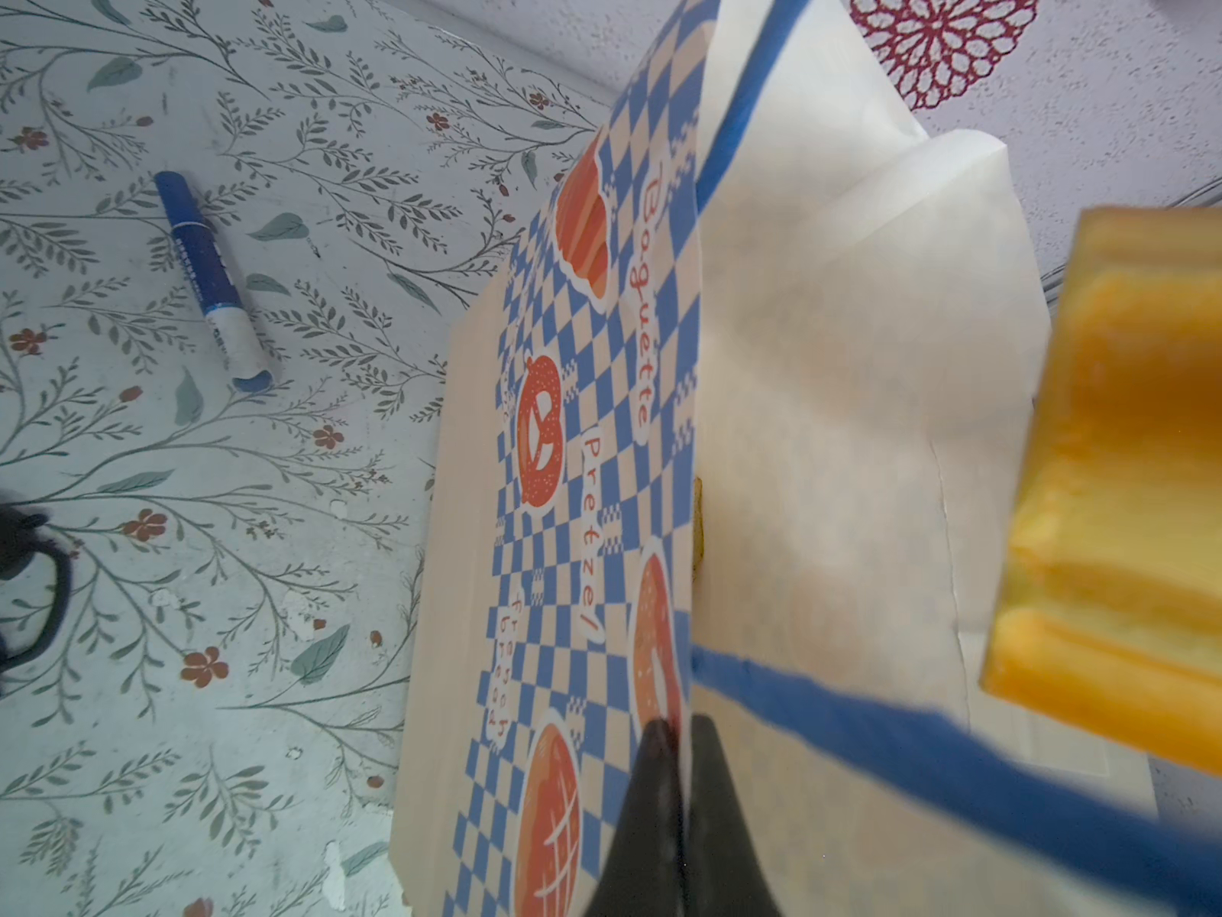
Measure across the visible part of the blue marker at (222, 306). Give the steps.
Physical size ≈ 13.6 cm
Edge pixels: (163, 171), (259, 390)
Apparent size = √((259 − 163)² + (390 − 171)²) = 239 px
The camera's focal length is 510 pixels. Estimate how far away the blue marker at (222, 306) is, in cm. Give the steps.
Distance = focal length × physical size ÷ apparent size = 510 × 13.6 ÷ 239 = 29.0 cm
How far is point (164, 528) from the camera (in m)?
0.270
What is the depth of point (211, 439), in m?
0.289
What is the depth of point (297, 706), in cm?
27.7
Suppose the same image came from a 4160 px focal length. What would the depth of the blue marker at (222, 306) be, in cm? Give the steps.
Distance = focal length × physical size ÷ apparent size = 4160 × 13.6 ÷ 239 = 236.7 cm
